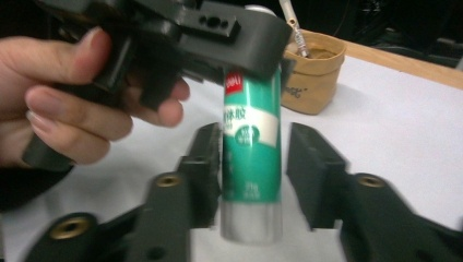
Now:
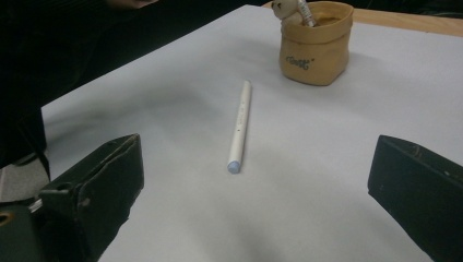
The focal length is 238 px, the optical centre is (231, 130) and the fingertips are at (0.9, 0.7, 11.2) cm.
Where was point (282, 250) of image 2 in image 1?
out of view
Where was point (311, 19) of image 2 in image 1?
[305, 48]
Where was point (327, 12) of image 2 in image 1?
[319, 44]
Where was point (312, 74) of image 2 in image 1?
[303, 103]
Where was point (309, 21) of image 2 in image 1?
[303, 50]
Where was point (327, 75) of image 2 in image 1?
[316, 105]
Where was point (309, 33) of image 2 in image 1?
[305, 64]
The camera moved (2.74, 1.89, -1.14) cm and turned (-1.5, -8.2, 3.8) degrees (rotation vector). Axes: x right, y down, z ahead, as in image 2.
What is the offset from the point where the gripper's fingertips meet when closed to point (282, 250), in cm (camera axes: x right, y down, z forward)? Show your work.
In image 1: out of view, so can't triangulate
Depth by eye ≈ 17.1 cm
Right of the camera = (x - centre x) * depth / focal length = (282 - 231) * 17.1 / 238 = 3.7 cm
Down from the camera = (y - centre y) * depth / focal length = (250 - 130) * 17.1 / 238 = 8.6 cm
Offset = (right, down, depth) - fingertips = (3.7, 8.6, 17.1) - (0.9, 0.7, 11.2) = (2.8, 7.9, 5.9) cm
Between the fingers? no
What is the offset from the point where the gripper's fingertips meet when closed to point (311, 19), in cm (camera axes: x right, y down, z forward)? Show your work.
In image 1: (305, 48)
Lens distortion: small
With the camera's turn undone = (305, 48) rotated by (1.5, 8.2, -3.8) degrees = (339, 30)
Shift in x = 339 - 311 = 28 px
Pixels from centre = 339 - 231 = 108 px
Depth = (focal length * move right - pixels from centre * move ahead) / shift = (238 * 2.74 - 108 * (-1.14)) / 28 = (652.12 - (-123.12)) / 28 = 775.24 / 28 = 27.7 cm
Right of the camera ≈ 9.4 cm
Down from the camera ≈ -13.1 cm
Offset = (right, down, depth) - fingertips = (9.4, -13.1, 27.7) - (0.9, 0.7, 11.2) = (8.5, -13.8, 16.5) cm
Between the fingers? no
